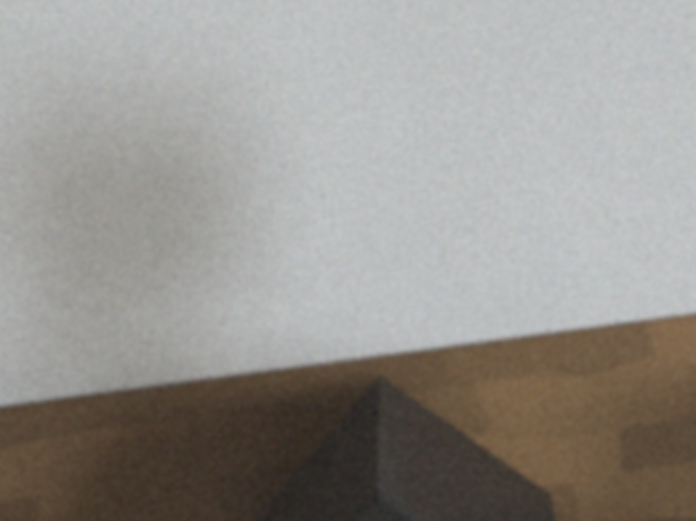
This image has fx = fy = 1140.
[request] Estimate depth: pixel (164,467). I need it in meters. Roughly is fine.
[reply] 0.17 metres
[request] Kindly provide the distance between pixel (164,467) and pixel (382,356). I need it in meters. Roughly is fine.
[reply] 0.04 metres
[request] What's the distance from my viewpoint to pixel (17,159)? I need it in meters. Roughly is fine.
[reply] 0.15 metres
[request] Tell me the distance between pixel (520,89) and pixel (674,519). I need it in meters. Roughly is fine.
[reply] 0.07 metres
